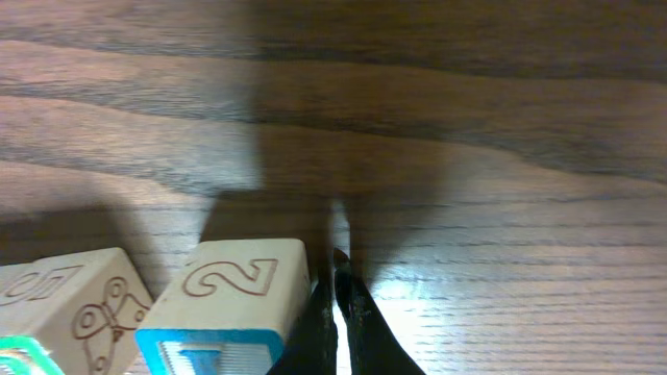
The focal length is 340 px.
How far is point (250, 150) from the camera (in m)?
0.080
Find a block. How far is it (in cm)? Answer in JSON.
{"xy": [214, 329], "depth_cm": 6.6}
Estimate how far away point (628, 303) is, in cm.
8.9
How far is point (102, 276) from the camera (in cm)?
8.7
